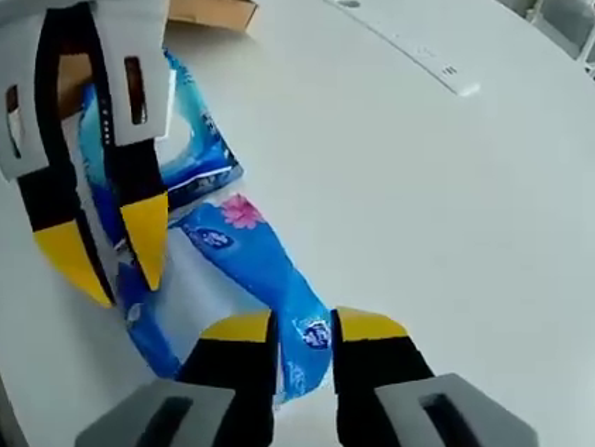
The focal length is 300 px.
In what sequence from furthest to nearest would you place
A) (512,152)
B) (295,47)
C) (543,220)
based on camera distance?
(295,47) → (512,152) → (543,220)

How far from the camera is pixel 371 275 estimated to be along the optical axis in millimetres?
204

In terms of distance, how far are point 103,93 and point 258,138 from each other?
0.556 ft

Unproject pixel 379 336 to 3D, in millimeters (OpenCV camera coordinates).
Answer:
(25, 36, 86)

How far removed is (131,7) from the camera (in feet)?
0.237

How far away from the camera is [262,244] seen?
163 millimetres

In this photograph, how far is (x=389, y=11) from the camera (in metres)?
0.384

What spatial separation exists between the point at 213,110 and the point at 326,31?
0.670 ft

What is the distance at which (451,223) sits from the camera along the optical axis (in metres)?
0.222

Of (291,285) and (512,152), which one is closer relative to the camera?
(291,285)

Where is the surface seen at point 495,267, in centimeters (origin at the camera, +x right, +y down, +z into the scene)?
(16.3, 4.2, 20.6)

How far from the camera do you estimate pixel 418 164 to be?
0.246 meters

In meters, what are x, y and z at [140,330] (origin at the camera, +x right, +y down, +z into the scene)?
(-0.077, 0.056, 0.127)

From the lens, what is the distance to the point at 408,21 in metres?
0.372

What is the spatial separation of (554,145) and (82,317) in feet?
1.764

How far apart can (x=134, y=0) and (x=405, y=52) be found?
35.9 cm

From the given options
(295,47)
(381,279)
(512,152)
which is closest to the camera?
(381,279)

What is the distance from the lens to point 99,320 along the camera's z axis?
0.576ft

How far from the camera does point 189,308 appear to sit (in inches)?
5.22

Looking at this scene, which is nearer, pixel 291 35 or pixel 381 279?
pixel 381 279

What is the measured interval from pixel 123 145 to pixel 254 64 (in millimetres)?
250

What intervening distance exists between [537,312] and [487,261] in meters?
0.074

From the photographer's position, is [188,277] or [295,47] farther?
[295,47]
